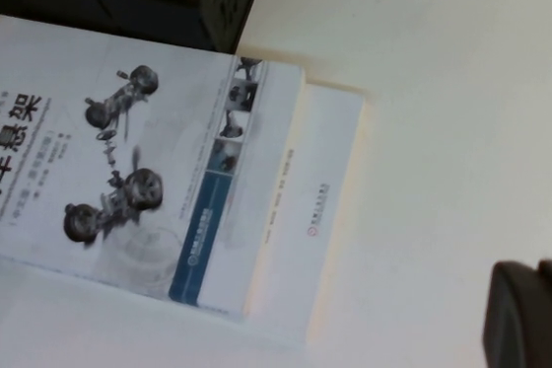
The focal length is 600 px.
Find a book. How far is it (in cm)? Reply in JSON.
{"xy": [134, 155], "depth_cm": 44.7}
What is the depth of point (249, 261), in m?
0.417
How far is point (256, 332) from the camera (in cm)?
40.5
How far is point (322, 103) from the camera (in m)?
0.460
